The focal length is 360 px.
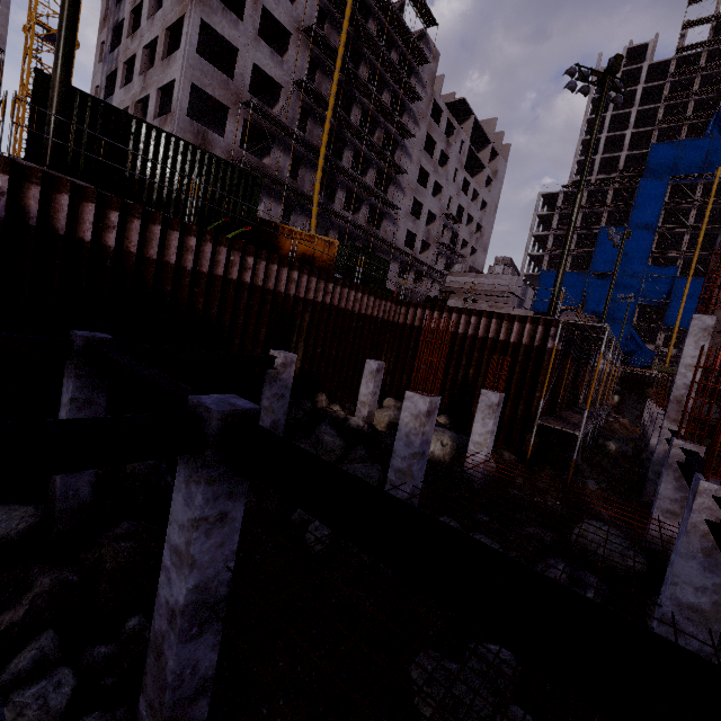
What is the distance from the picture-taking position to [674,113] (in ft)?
215

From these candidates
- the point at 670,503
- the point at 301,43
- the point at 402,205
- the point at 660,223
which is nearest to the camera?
the point at 670,503

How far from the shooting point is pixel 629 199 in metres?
66.2

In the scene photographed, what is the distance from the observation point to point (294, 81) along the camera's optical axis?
28.9 m

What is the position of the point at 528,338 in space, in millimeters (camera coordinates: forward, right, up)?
(15773, 7369, 961)

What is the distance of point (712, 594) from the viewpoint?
16.5ft

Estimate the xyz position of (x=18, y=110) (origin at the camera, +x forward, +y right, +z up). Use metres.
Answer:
(27.16, -25.76, 18.80)

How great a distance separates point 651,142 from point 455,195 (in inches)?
1658

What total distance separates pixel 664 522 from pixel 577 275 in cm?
6777

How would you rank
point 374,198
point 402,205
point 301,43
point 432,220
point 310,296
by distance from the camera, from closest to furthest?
point 310,296, point 301,43, point 374,198, point 402,205, point 432,220

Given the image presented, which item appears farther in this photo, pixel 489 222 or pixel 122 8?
pixel 489 222

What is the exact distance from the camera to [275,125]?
28328 mm

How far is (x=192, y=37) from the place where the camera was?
23266mm

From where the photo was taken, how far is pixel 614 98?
16281 millimetres

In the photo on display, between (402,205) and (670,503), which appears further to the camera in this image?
(402,205)

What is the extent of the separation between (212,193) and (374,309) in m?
8.83

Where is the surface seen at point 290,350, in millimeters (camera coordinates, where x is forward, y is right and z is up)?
(14328, -2798, 381)

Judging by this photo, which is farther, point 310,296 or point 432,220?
point 432,220

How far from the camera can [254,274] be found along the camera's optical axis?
12.5 m

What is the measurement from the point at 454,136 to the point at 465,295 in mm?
40643

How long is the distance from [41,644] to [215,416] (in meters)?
4.91

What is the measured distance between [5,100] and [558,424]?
1838 cm

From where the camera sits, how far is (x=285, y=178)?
30.5 metres
